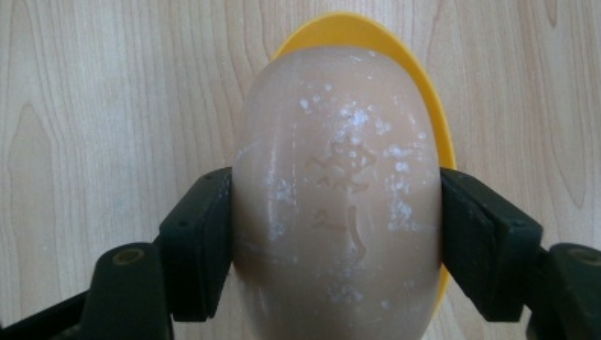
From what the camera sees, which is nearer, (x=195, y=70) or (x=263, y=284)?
(x=263, y=284)

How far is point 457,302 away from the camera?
169 millimetres

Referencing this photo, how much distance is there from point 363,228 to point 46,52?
7.77 inches

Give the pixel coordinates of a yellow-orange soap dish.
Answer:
(433, 122)

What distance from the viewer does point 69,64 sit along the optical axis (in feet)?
0.583

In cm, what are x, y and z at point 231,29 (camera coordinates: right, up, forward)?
(-3.7, 7.5, 17.8)

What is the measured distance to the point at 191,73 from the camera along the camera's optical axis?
177 millimetres

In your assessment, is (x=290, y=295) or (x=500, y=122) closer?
(x=290, y=295)

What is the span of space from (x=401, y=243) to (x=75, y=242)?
171 millimetres

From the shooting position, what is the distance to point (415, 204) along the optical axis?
0.263ft

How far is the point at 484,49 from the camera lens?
0.581 ft

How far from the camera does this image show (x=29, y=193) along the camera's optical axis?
174mm

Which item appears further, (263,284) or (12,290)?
(12,290)

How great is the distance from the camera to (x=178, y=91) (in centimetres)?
17.6

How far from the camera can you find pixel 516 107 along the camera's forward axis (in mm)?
175

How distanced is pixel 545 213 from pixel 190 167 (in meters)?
0.190

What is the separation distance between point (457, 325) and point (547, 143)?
10.8 cm

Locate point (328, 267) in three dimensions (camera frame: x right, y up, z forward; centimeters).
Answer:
(0.6, -2.2, 7.4)
